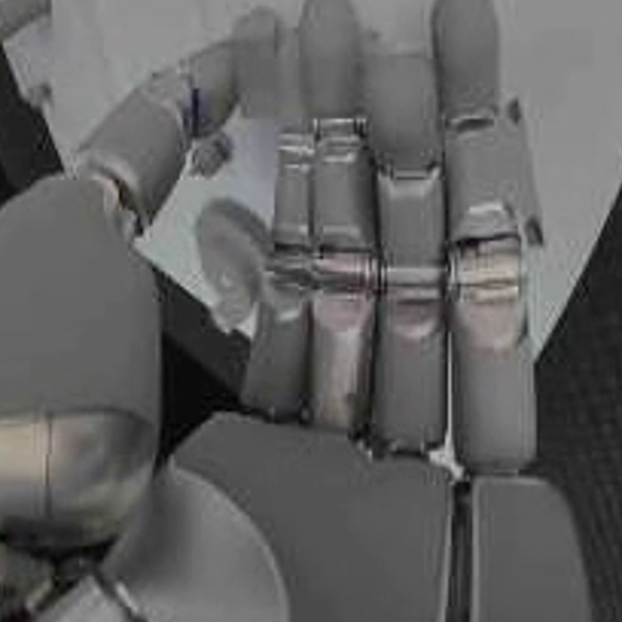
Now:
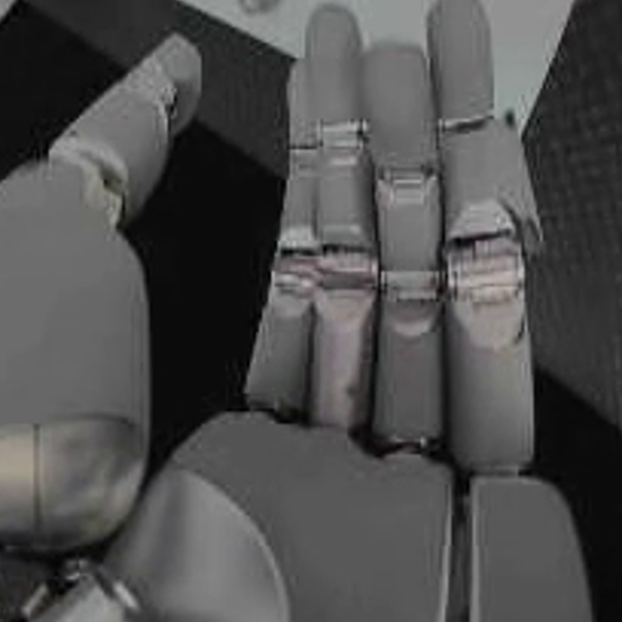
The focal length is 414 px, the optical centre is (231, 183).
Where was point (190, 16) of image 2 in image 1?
[173, 284]
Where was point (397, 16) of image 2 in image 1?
hidden
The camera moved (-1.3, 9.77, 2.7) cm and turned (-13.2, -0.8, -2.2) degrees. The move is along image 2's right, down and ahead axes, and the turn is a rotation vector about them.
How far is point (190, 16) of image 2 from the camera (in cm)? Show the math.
In image 1: (173, 284)
Lens distortion: too large to triangulate
Estimated depth ≈ 33.5 cm
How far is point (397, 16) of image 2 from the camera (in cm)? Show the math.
In image 1: hidden, so can't triangulate
Estimated depth ≈ 19.3 cm
